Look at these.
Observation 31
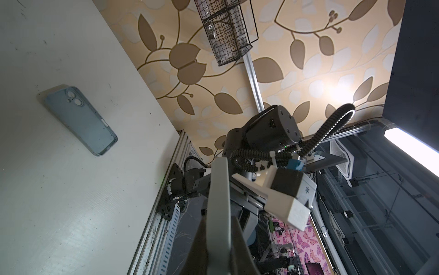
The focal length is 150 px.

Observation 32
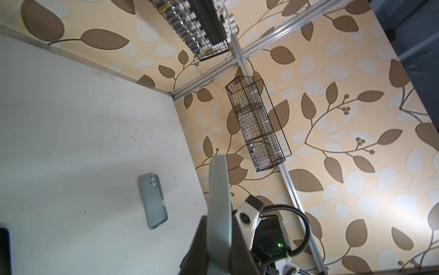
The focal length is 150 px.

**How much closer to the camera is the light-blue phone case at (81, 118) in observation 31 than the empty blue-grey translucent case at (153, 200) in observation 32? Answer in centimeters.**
14.4

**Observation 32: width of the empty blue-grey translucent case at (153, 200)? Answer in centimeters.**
7.1

